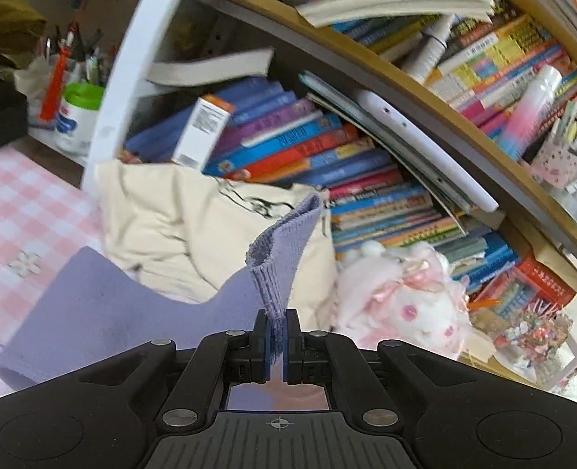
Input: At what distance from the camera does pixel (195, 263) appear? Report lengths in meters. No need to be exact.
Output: ~0.38m
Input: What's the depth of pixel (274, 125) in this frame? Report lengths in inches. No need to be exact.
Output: ~17in
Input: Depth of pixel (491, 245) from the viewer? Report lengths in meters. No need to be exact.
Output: ~0.51m
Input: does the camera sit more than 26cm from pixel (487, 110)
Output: Yes
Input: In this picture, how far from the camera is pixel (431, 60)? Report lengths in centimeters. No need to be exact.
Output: ~35cm
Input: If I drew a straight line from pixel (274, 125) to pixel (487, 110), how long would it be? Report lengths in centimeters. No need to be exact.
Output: ~30cm
